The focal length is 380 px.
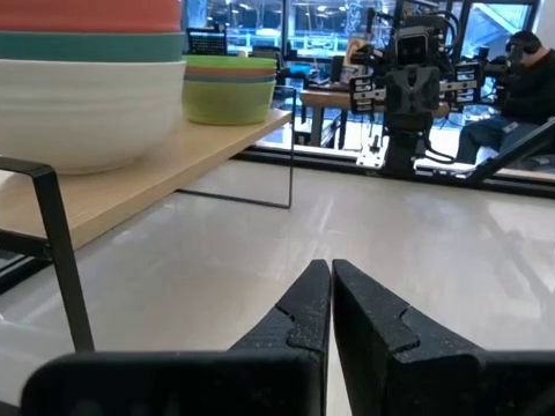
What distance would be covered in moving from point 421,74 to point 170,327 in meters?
0.463

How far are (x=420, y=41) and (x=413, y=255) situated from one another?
322 mm

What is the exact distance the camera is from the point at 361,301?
0.077 metres

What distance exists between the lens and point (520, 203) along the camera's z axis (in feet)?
2.189

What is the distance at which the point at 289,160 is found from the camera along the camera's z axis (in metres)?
0.812

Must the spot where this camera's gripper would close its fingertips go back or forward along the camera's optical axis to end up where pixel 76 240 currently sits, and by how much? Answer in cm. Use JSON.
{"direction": "forward", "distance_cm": 8.2}

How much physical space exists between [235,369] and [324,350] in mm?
29

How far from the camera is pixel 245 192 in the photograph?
0.674m

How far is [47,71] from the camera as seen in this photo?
0.198 meters

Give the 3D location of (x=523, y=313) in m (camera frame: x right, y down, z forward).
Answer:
(0.263, 0.113, 0.384)

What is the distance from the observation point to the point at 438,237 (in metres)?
0.536

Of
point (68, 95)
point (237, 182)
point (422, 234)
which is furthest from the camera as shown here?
point (237, 182)

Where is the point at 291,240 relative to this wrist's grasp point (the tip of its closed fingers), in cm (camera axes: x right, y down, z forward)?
(0.5, 2.5, 40.7)

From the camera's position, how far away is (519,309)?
39.0cm

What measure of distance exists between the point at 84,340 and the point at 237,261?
0.891 ft

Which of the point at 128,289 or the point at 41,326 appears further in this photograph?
the point at 128,289

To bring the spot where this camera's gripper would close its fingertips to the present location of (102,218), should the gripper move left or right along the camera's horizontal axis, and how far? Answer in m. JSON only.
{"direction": "left", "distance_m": 0.111}

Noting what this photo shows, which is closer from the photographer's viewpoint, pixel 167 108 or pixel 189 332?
pixel 167 108

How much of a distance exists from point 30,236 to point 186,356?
17.3cm

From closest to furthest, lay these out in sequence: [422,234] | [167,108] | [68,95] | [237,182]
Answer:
[68,95], [167,108], [422,234], [237,182]

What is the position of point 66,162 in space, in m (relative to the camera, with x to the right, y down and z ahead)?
(-0.132, -0.029, 0.240)

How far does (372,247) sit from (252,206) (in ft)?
0.694

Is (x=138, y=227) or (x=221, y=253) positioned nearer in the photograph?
(x=221, y=253)

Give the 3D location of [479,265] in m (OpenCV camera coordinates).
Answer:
(0.261, 0.074, 0.469)

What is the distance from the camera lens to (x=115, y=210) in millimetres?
218

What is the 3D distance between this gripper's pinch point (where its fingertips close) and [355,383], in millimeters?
35

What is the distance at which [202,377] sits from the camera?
36 millimetres
